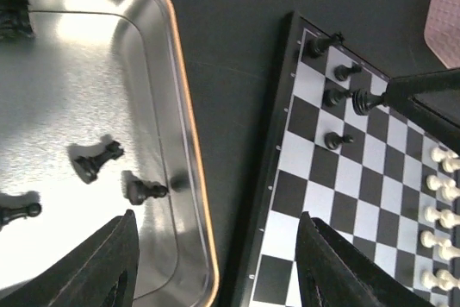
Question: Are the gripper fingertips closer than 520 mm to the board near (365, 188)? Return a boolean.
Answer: True

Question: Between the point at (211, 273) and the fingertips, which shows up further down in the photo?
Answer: The point at (211, 273)

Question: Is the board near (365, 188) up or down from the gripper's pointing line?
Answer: Down

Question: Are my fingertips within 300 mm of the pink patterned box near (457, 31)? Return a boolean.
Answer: False

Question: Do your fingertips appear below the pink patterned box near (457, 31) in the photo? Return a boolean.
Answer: True

